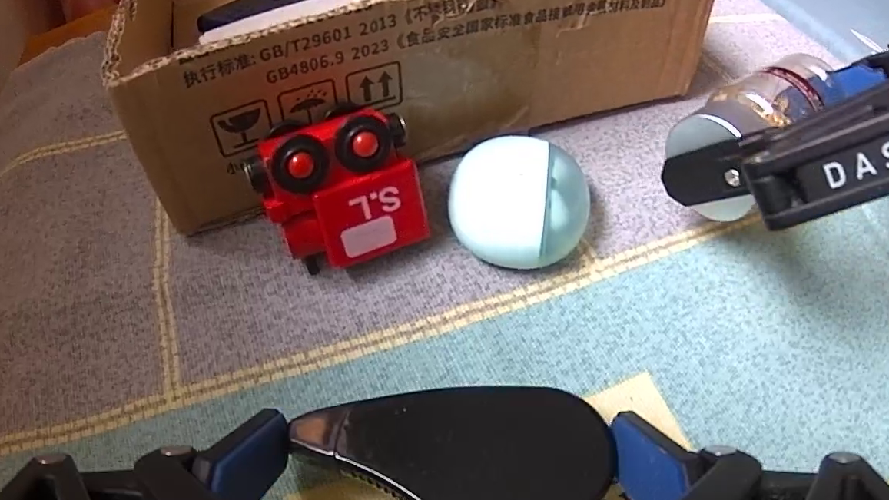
Question: Estimate the distance that separates the cardboard box at pixel x=426, y=67 and the pale blue egg-shaped case at pixel x=519, y=205.
Answer: Approximately 2.4 inches.

Question: I'm curious how wide the pale blue egg-shaped case at pixel x=519, y=205 is.
Answer: Approximately 2.0 inches.

Question: How far is the cardboard box at pixel x=426, y=67 from where the picture was taken?
Answer: Approximately 7.7 inches.

Question: Where along the depth axis is the bed cover at pixel x=73, y=266, counting from the camera?
Answer: Approximately 7.9 inches.

